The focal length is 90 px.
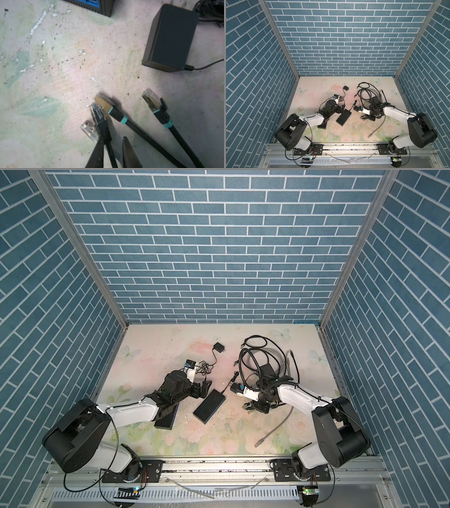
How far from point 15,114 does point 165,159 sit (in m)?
0.194

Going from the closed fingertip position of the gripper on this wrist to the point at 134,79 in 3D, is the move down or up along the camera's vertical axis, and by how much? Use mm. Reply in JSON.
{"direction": "up", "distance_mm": 58}

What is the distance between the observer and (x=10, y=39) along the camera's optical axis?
11.3 centimetres

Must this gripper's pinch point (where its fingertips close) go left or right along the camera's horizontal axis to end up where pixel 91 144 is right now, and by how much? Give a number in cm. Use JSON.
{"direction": "left", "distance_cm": 2.5}

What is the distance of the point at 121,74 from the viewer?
0.371ft

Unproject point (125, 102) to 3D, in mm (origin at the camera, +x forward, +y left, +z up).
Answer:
(114, -16, -21)

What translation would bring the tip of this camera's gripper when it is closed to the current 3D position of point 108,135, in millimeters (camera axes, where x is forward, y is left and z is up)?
(10, 2, 1)

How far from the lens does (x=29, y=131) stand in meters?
0.116

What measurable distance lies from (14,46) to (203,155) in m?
0.262

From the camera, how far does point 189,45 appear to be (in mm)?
87

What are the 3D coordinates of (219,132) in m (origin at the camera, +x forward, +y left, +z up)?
(0.115, -0.134, -0.056)

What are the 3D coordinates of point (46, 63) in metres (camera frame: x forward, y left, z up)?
(0.114, 0.078, 0.023)

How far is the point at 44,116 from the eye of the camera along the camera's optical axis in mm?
115

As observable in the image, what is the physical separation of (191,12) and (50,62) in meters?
0.150

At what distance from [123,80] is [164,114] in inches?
2.19

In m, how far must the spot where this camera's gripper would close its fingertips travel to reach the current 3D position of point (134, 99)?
0.051

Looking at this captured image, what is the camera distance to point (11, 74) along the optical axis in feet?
0.374

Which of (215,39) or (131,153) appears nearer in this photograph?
(131,153)

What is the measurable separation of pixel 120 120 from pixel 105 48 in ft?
0.260

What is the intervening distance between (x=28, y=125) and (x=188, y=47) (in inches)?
7.58

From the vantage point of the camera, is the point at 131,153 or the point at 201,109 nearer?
the point at 131,153

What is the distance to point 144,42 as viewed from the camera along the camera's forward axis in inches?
4.42

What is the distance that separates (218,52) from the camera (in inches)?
4.43

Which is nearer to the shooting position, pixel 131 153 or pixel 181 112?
pixel 131 153

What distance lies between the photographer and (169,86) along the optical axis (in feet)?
0.372
